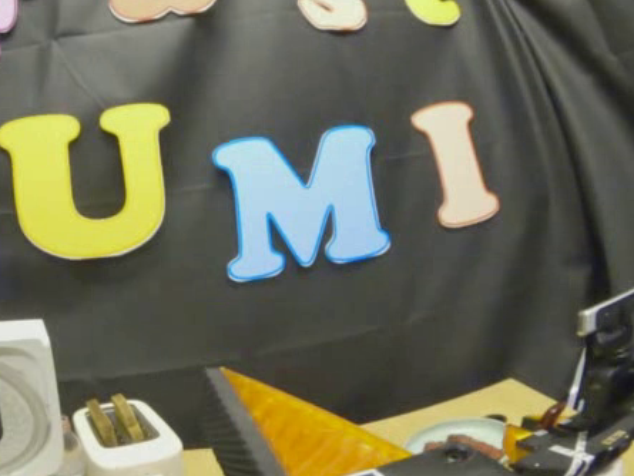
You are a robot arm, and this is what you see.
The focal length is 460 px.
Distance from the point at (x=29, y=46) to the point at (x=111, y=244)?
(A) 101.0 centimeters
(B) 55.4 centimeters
(B)
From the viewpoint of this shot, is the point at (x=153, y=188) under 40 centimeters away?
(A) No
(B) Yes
(A)
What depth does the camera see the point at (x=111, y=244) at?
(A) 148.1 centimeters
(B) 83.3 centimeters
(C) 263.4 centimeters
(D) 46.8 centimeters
(B)
